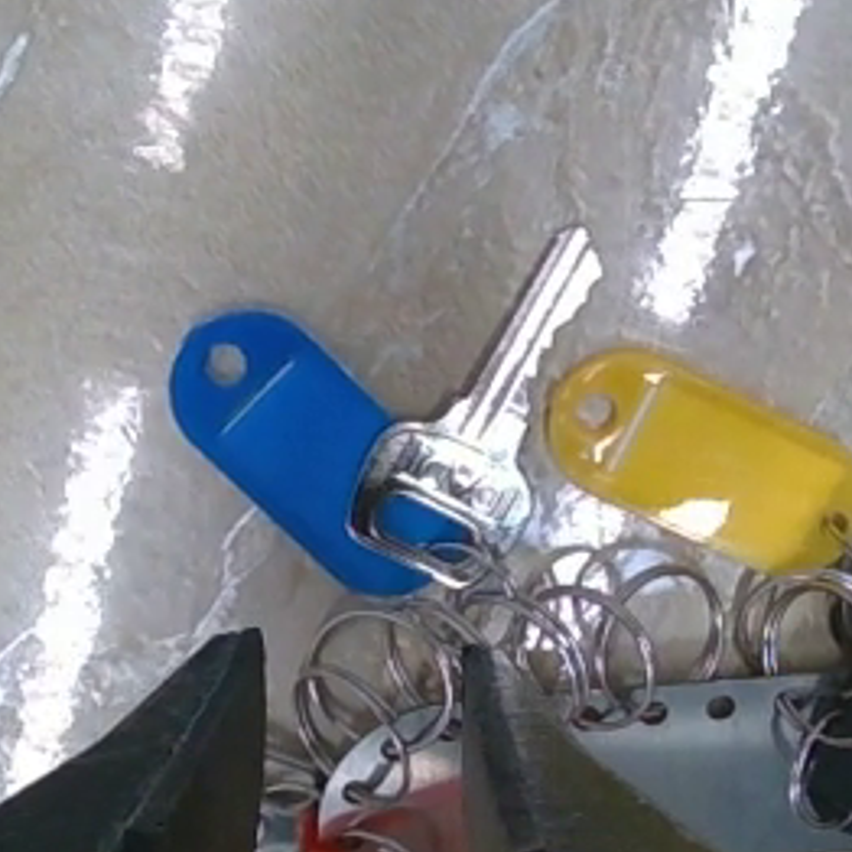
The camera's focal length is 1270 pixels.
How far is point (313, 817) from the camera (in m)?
0.196
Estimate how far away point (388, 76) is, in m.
0.166
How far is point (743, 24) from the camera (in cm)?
16.6
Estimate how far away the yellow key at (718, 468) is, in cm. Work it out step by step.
Actual span ≈ 4.8 cm
Edge pixels: (554, 388), (849, 532)
Span in pixels = √((849 - 554)² + (532 - 388)²) = 328 px
Depth = focal length · actual span / span in pixels = 1270 · 4.8 / 328 = 18.6 cm
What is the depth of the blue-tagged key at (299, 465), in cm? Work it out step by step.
Actual span ≈ 2.1 cm
Edge pixels: (262, 503), (370, 395)
Span in pixels = √((370 - 262)² + (503 - 395)²) = 153 px
Depth = focal length · actual span / span in pixels = 1270 · 2.1 / 153 = 17.4 cm
